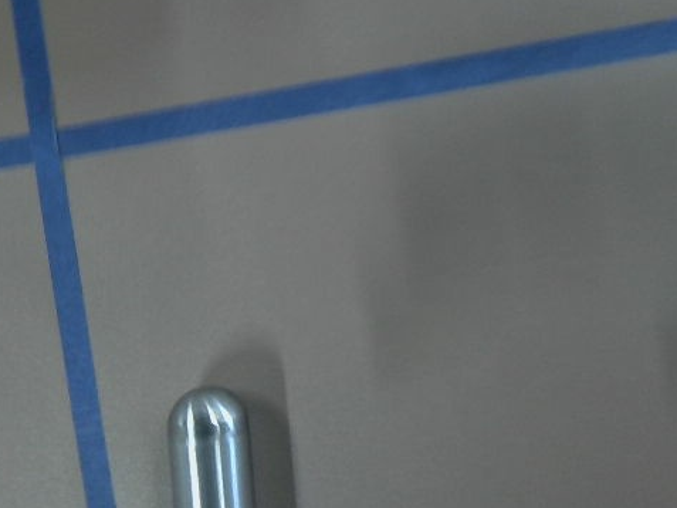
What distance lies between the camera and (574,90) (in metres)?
0.196

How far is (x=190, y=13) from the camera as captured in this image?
0.672 ft

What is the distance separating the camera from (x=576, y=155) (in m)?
0.198

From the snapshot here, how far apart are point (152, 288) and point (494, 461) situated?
0.394 ft

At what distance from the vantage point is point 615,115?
0.196 meters

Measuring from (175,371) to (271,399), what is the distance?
0.107ft

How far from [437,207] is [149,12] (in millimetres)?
109

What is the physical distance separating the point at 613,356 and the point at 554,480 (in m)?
0.042

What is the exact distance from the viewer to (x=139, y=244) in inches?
8.30

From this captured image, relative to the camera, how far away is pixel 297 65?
203 millimetres

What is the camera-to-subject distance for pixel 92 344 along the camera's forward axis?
0.214 metres

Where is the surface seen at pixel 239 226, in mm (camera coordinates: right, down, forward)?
(-31, -9, 208)

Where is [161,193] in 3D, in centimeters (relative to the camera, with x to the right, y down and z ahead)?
(-5.7, -1.9, 20.9)

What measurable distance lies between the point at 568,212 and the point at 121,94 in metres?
0.143

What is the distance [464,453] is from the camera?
0.206 metres

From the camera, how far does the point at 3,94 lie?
212mm

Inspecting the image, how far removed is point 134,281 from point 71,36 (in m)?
0.081

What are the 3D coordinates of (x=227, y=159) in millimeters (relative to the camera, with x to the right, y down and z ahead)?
(-35, -30, 207)
